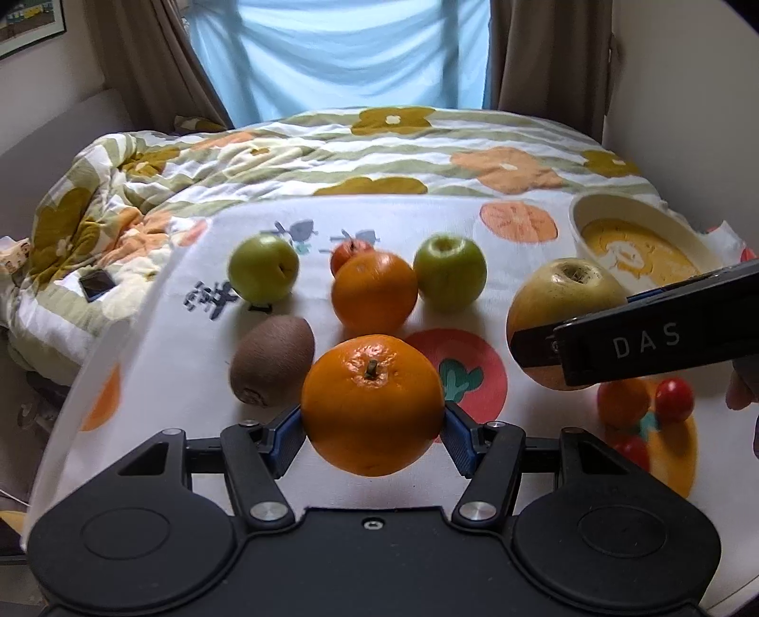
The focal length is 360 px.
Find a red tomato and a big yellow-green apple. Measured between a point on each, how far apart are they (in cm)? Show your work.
Red tomato: at (673, 401), depth: about 16.7 cm
Big yellow-green apple: at (262, 271), depth: about 24.4 cm
Difference in the image plane: about 29.1 cm
Depth difference = 24.4 - 16.7 = 7.7 cm
Straight-line distance = sqrt(difference in the image plane^2 + depth difference^2) = sqrt(29.1^2 + 7.7^2) = 30.1 cm
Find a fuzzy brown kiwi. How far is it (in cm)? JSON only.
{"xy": [273, 359], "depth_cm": 19.8}
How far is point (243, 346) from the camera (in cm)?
20.4
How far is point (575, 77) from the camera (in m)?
1.005
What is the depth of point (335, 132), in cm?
102.1
